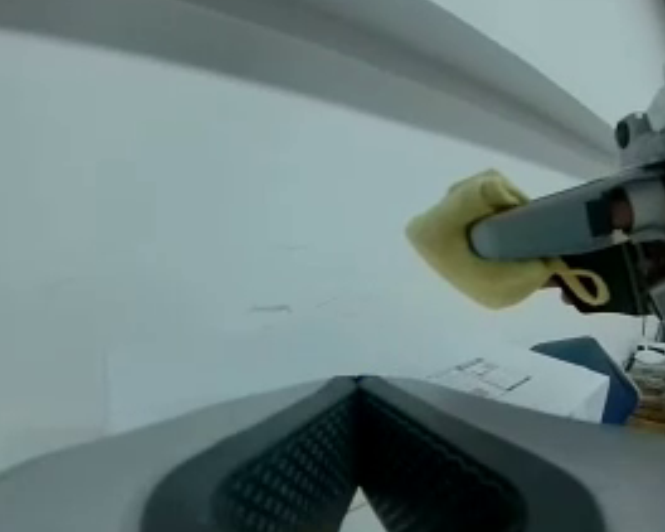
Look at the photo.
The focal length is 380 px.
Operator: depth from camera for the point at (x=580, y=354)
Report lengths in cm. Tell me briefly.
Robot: Close to 103.8 cm.
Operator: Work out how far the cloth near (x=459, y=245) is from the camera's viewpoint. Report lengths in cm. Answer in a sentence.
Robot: The camera is 22.3 cm from the cloth near (x=459, y=245).
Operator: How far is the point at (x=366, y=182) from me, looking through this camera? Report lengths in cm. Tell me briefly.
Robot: 66.8 cm from the camera.
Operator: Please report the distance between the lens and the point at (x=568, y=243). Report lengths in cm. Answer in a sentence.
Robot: That's 18.3 cm.
